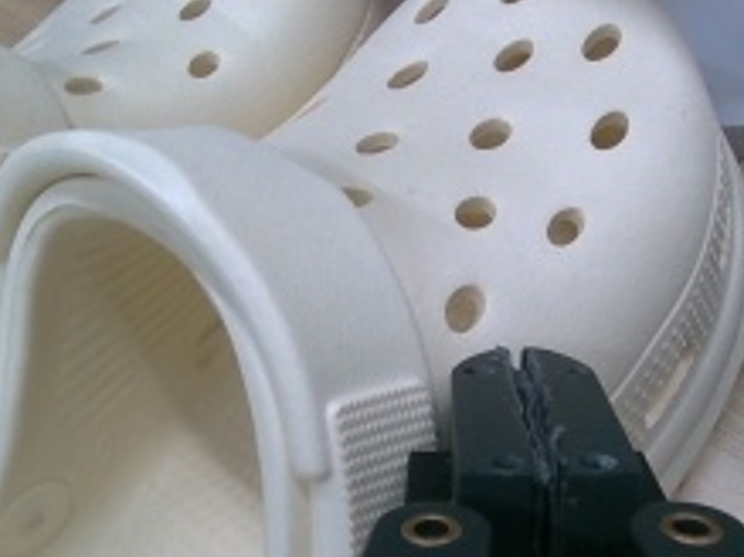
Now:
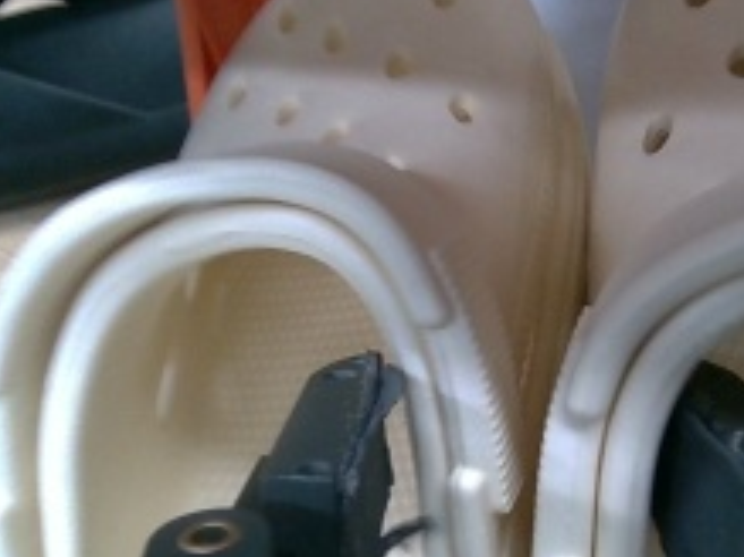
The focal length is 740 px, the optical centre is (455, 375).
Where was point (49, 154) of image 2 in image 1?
out of view
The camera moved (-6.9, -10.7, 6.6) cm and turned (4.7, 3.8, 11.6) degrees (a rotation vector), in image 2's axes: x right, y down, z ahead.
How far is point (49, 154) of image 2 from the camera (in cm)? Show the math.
Match in image 1: out of view, so can't triangulate
Estimated depth ≈ 27.7 cm
